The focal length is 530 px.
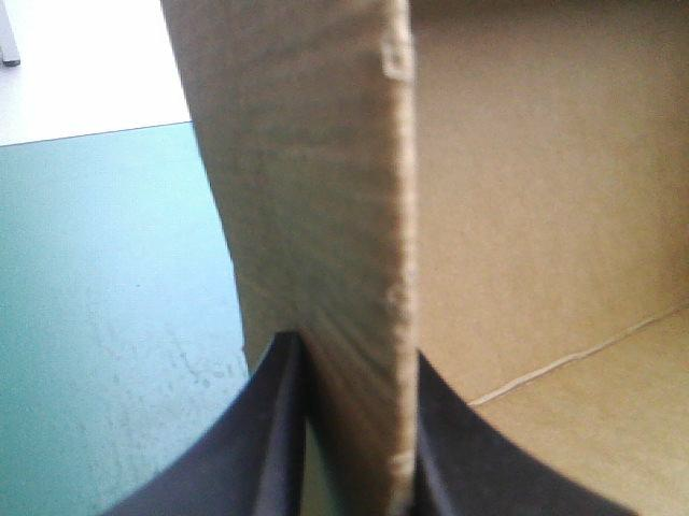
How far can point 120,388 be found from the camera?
1.250 feet

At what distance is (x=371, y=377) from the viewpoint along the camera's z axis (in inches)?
3.20

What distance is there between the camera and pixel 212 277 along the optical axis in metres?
0.45

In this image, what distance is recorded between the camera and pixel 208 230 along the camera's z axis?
0.48 meters

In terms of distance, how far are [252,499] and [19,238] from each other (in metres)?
0.46

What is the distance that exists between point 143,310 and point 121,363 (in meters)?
0.05

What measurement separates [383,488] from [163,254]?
405 millimetres

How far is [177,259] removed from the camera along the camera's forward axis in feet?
1.50

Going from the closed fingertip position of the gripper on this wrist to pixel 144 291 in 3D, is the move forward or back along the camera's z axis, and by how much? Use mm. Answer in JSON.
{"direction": "forward", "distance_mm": 312}

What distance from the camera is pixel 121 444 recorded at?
14.13 inches

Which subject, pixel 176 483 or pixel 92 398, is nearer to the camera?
pixel 176 483

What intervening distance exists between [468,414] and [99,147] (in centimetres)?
51.6

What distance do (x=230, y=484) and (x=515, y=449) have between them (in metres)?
0.04

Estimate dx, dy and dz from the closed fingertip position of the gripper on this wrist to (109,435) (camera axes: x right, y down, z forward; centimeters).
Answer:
(-15.6, 10.6, 24.1)

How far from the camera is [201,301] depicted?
437 mm

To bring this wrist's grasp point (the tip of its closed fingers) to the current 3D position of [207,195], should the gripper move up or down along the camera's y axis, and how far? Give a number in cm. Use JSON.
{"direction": "up", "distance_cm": 6.7}

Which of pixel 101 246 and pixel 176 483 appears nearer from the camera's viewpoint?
pixel 176 483

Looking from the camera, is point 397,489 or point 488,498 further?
point 397,489

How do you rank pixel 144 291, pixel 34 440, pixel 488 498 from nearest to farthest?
pixel 488 498 < pixel 34 440 < pixel 144 291

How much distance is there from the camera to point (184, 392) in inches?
15.28

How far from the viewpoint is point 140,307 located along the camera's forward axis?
1.386 ft

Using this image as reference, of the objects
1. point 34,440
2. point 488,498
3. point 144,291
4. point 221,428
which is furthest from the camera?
point 144,291

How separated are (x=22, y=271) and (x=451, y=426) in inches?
17.12

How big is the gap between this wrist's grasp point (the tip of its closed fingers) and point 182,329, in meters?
0.33

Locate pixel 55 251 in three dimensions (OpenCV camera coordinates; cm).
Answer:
(-23.2, 1.6, 43.9)

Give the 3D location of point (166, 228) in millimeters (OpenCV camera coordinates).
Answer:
(-154, -3, 475)

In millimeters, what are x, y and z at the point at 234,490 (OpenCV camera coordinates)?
(-12, 31, 63)
